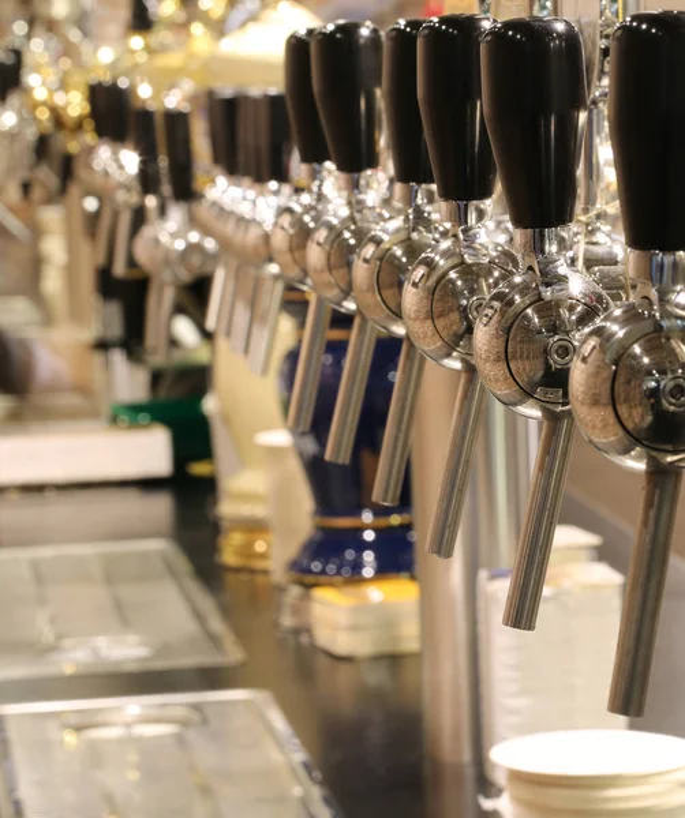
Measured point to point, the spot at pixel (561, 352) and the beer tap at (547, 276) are 0.04 m apart.
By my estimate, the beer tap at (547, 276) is 1.22 m from the camera.
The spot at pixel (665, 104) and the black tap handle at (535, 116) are 0.11 m apart.
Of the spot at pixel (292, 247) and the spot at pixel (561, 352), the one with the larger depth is the spot at pixel (292, 247).
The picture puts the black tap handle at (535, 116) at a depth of 1.20 m.
